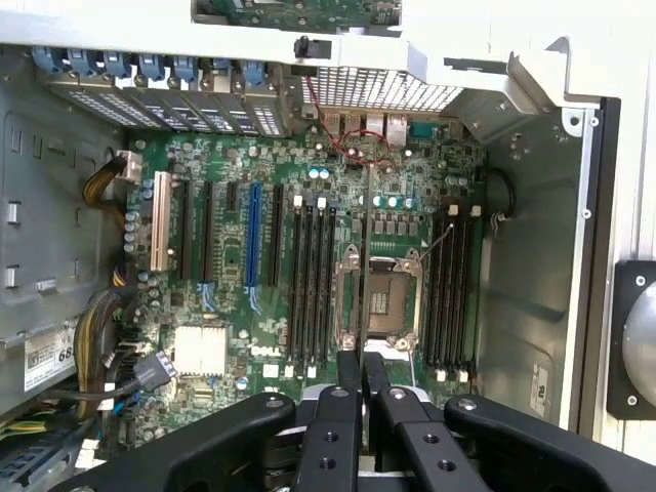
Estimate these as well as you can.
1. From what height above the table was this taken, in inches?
8.6 inches
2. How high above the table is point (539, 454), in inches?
5.5 inches
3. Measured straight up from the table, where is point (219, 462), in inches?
5.3 inches
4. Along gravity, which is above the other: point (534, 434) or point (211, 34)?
point (534, 434)
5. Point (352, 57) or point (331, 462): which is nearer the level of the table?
point (352, 57)
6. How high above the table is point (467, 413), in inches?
4.9 inches
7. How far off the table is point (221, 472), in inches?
5.2 inches
